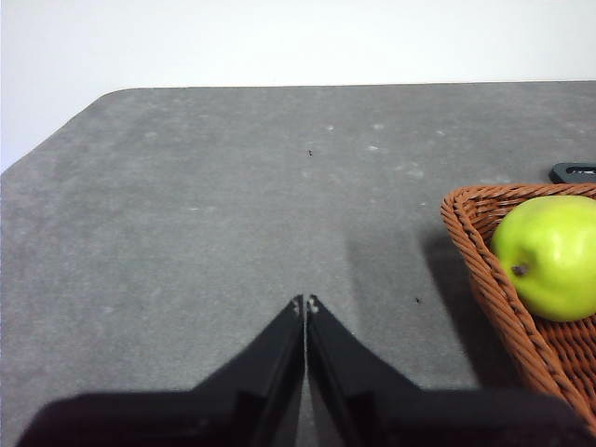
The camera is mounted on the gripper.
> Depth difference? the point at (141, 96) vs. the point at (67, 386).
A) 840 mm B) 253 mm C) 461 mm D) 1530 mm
C)
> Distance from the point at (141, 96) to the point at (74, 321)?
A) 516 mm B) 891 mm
A)
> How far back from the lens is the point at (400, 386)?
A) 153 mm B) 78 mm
B)
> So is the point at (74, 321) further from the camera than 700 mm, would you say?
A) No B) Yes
A)
